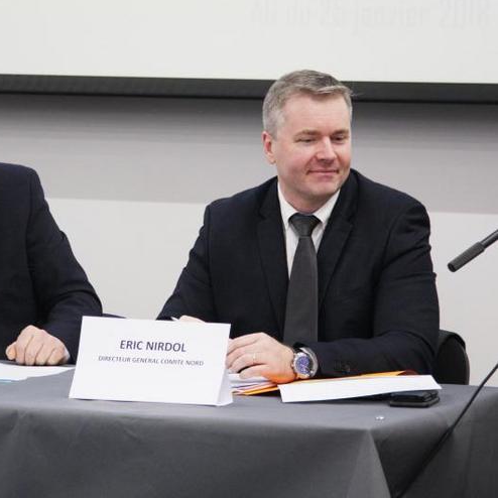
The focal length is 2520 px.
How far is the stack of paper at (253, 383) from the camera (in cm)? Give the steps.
Edge pixels: (230, 385), (277, 387)
True size ≈ 6.9 cm
Size in the image = sqrt((277 - 230)^2 + (387 - 385)^2) = 47 px
Distance = focal length * true size / size in the image = 2520 * 6.9 / 47 = 370.0 cm
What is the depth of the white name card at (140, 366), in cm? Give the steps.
Edge pixels: (74, 367), (229, 376)
True size ≈ 21.5 cm
Size in the image = sqrt((229 - 74)^2 + (376 - 367)^2) = 155 px
Distance = focal length * true size / size in the image = 2520 * 21.5 / 155 = 349.5 cm
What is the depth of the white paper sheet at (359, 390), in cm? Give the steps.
Edge pixels: (280, 394), (435, 380)
True size ≈ 21.9 cm
Size in the image = sqrt((435 - 280)^2 + (394 - 380)^2) = 156 px
Distance = focal length * true size / size in the image = 2520 * 21.9 / 156 = 353.8 cm
